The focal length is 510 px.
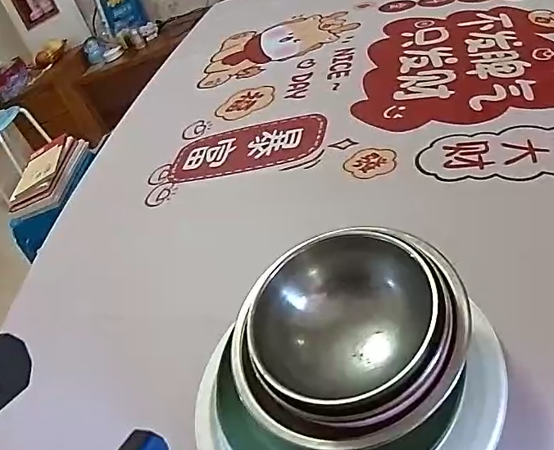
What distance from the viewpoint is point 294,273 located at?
308 millimetres

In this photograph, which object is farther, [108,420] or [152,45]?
[152,45]

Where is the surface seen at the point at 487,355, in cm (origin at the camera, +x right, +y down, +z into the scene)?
(13.9, 8.6, 30.6)

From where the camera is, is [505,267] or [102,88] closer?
[505,267]

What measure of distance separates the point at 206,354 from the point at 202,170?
0.903ft

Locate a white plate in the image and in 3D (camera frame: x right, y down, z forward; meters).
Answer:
(462,445), at (0.110, 0.134, 0.269)

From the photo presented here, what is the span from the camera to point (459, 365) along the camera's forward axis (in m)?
0.25

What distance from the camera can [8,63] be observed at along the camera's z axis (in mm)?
2458

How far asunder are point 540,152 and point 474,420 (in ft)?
0.97

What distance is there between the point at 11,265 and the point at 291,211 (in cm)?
221.6

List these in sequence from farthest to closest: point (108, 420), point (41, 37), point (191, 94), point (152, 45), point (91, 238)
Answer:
point (41, 37) > point (152, 45) > point (191, 94) > point (91, 238) > point (108, 420)

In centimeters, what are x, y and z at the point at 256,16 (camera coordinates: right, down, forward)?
(-5.7, -43.3, 98.6)

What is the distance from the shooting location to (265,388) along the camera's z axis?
28.3cm

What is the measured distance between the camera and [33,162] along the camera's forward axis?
139.2cm

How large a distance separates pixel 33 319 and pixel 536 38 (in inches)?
29.72

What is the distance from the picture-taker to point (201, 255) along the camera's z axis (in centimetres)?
51.4

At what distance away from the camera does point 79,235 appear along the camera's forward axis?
0.64 m

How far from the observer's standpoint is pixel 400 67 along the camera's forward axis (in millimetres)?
643
